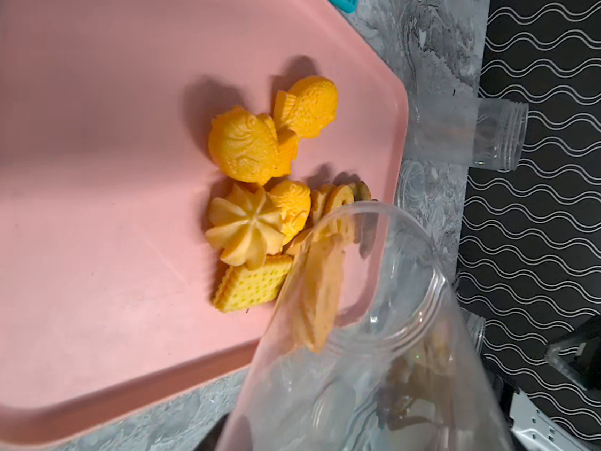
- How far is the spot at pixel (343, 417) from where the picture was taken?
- About 88 mm
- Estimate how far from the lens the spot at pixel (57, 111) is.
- About 144 mm
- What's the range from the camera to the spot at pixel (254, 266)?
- About 204 mm
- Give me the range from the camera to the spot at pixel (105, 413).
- About 170 mm
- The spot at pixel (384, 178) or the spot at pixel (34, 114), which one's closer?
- The spot at pixel (34, 114)
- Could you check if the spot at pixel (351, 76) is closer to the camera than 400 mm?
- Yes
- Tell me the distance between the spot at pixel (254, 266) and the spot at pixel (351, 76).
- About 162 mm
